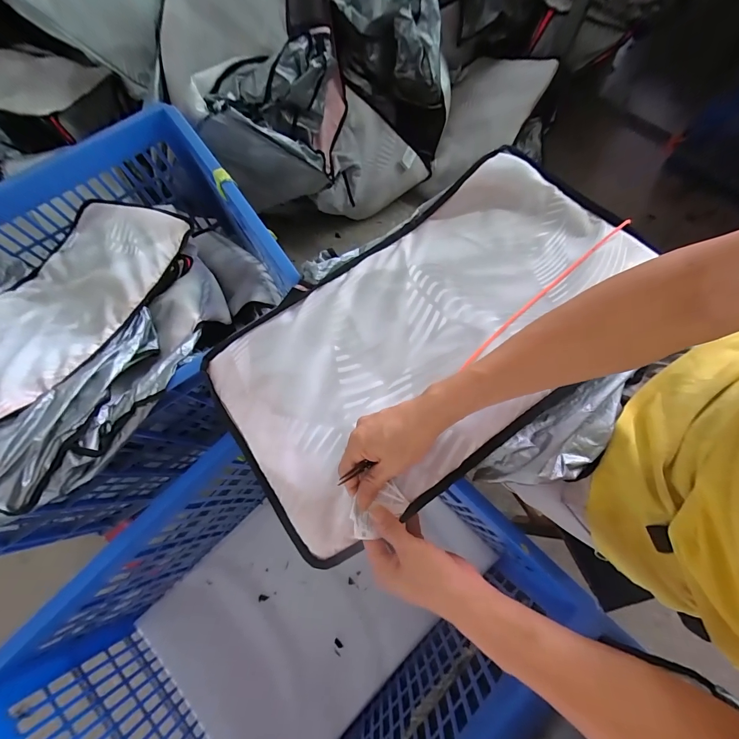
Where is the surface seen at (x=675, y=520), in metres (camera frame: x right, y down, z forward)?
(0.292, 0.144, 0.334)

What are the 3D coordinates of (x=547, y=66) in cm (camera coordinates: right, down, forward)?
(58.5, -99.3, 114.8)

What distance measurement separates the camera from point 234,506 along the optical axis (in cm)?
88.5

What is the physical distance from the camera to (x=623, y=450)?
387 millimetres

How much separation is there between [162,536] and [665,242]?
1811mm

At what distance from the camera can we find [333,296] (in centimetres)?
52.7

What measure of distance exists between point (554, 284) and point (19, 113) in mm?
1542

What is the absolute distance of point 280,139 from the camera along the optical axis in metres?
0.85

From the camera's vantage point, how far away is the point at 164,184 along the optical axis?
0.90 metres

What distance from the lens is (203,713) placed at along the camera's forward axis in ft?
2.69

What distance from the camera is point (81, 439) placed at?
518mm

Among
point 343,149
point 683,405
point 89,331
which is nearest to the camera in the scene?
point 683,405

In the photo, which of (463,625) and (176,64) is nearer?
(463,625)

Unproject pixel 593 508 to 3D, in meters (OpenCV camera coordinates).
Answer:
(0.250, 0.155, 0.390)

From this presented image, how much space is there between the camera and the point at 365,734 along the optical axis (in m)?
0.77

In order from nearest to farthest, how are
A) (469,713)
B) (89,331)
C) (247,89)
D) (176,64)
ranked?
(469,713) < (89,331) < (247,89) < (176,64)

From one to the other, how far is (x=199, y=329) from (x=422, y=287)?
429mm

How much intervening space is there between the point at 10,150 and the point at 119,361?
1.12m

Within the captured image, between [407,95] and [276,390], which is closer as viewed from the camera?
[276,390]

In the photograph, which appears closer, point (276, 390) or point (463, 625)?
point (463, 625)

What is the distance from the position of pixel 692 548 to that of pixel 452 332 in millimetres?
326

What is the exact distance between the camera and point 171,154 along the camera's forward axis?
2.843ft

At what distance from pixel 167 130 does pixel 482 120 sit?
100.8 centimetres
